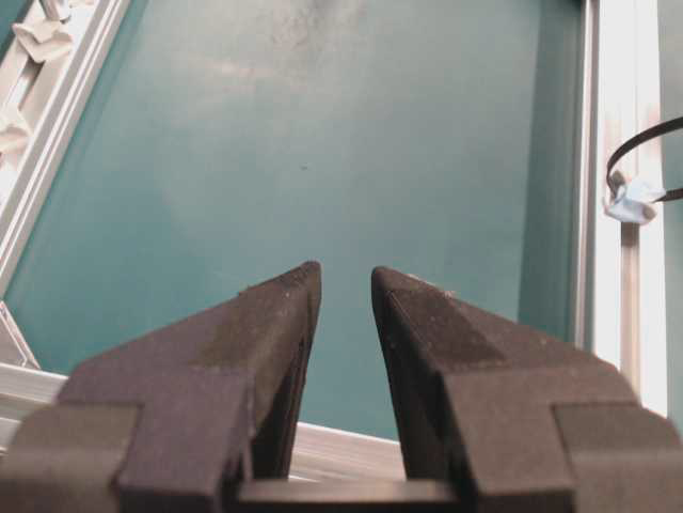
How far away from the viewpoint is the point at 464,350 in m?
0.086

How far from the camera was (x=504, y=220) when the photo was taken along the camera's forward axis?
321mm

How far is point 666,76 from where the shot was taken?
0.365 meters

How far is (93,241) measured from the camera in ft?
0.995

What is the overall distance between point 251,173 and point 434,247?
3.67 inches

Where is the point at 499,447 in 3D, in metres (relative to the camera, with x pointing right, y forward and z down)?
(0.017, 0.067, 0.019)

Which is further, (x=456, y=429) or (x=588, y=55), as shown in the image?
(x=588, y=55)

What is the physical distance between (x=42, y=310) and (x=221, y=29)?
0.564 feet

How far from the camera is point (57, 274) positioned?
0.970ft

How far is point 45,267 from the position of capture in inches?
11.67

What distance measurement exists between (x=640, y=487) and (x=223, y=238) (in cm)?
25.9

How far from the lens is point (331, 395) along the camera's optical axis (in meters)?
0.281

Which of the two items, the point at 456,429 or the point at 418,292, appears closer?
the point at 456,429

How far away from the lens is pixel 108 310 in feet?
0.952

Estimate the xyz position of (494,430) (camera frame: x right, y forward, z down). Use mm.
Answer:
(17, 69, 18)

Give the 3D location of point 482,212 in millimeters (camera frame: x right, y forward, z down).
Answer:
(72, 323, -19)

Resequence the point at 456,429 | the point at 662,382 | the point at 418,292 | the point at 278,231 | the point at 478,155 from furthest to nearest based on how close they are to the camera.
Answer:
the point at 478,155, the point at 278,231, the point at 662,382, the point at 418,292, the point at 456,429

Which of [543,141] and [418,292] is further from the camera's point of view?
[543,141]

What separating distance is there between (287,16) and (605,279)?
0.212 m

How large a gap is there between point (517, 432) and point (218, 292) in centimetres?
23.9

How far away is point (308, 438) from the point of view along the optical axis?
9.69 inches

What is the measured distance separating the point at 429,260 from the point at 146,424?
0.819ft

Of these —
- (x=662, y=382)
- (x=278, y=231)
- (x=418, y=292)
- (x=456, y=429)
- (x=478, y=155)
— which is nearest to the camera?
(x=456, y=429)
